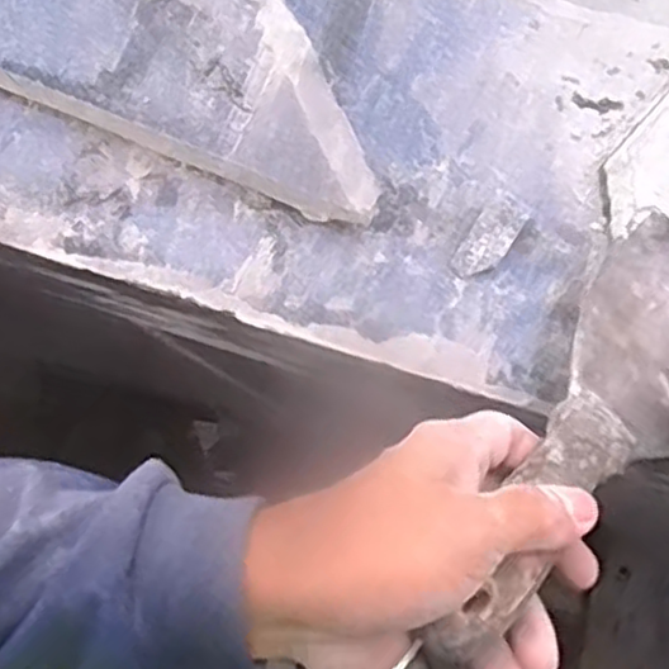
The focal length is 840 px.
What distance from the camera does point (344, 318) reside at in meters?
0.380

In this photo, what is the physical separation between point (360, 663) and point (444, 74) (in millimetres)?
260

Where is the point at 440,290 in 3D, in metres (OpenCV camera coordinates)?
(0.047, -0.021, 0.387)

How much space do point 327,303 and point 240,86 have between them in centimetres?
10.7

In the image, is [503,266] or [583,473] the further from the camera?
[503,266]

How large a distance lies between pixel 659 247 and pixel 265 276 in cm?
17.2

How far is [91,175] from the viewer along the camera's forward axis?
0.375 m

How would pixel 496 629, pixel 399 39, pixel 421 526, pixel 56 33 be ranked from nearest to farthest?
1. pixel 421 526
2. pixel 496 629
3. pixel 56 33
4. pixel 399 39

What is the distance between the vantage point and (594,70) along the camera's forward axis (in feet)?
1.352

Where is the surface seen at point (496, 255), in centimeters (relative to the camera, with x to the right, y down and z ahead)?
(7.2, -3.7, 38.7)

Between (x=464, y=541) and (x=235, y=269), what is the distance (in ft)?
0.508

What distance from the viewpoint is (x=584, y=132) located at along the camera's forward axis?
0.408m

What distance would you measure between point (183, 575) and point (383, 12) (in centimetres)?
27.8

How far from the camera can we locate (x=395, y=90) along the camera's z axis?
1.311 feet

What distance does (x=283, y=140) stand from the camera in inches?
14.54

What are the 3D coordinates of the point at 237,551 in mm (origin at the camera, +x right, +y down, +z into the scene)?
(-33, 70, 290)

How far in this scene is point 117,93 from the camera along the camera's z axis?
36.3cm

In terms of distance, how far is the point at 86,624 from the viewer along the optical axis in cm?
29.0

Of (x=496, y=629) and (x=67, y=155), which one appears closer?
(x=496, y=629)

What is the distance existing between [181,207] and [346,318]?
0.091 meters

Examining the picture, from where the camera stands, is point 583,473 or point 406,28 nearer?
point 583,473

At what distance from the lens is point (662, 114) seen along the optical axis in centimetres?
39.3

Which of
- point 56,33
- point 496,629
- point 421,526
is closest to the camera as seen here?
point 421,526
